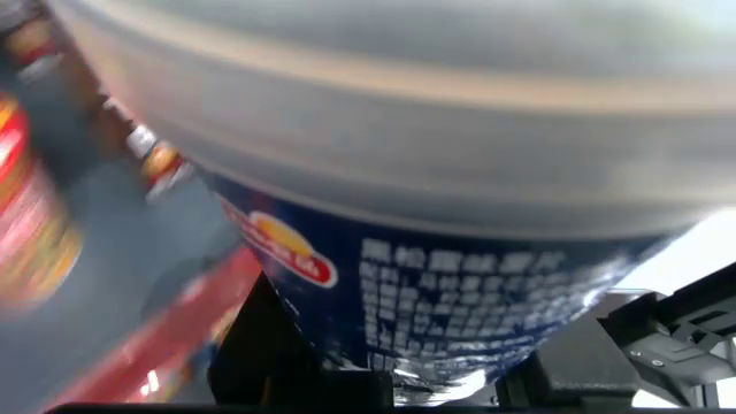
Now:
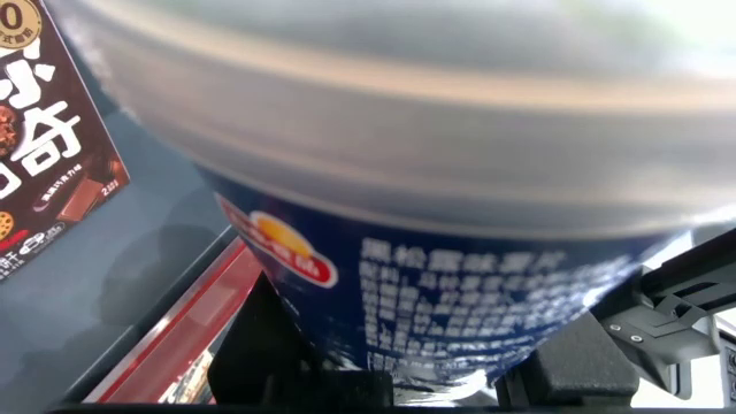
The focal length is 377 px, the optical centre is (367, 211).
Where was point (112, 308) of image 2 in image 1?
[225, 223]
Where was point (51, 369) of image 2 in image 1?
[186, 254]
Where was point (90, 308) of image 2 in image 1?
[211, 221]
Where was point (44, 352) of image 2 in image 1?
[182, 243]
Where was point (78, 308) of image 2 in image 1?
[204, 220]
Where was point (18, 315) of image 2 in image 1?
[169, 217]
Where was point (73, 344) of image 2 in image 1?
[199, 241]
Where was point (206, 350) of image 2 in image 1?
hidden
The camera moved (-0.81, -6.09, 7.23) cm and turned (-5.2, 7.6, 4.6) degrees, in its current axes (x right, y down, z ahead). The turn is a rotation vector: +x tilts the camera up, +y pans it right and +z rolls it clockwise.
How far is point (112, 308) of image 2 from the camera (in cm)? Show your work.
Match in image 1: (225, 223)
Lens distortion: small
With the camera's turn undone = (225, 223) rotated by (5.2, -7.6, -4.6) degrees = (165, 203)
Parallax in y = 203 - 308 = -105 px
Pixels from centre = 203 - 211 = -8 px
Depth = (focal length · move down - pixels from centre · move ahead) / parallax = (377 · (-6.09) - (-8) · 7.23) / (-105) = (-2295.93 - (-57.84)) / (-105) = -2238.09 / (-105) = 21.3 cm
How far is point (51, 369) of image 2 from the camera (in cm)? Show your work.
Match in image 1: (186, 254)
Lens distortion: small
With the camera's turn undone = (186, 254) rotated by (5.2, -7.6, -4.6) degrees = (125, 239)
Parallax in y = 239 - 369 = -130 px
Pixels from centre = 239 - 211 = 28 px
Depth = (focal length · move down - pixels from centre · move ahead) / parallax = (377 · (-6.09) - 28 · 7.23) / (-130) = (-2295.93 - 202.44) / (-130) = -2498.37 / (-130) = 19.2 cm
